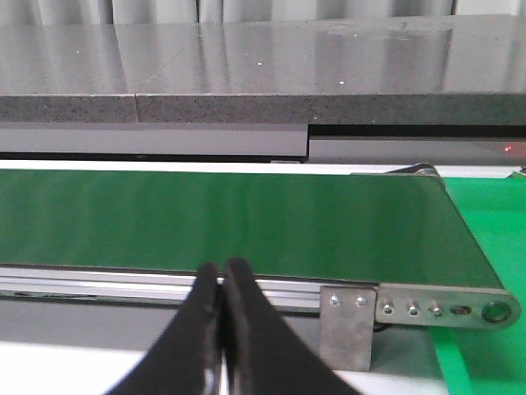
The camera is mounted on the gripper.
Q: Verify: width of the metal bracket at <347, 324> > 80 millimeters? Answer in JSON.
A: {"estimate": false}
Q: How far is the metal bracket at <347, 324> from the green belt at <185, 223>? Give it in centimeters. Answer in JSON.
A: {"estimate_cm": 13.9}
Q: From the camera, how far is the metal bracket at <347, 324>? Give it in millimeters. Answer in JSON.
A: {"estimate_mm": 298}
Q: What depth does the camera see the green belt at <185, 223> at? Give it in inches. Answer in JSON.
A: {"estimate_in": 14.3}
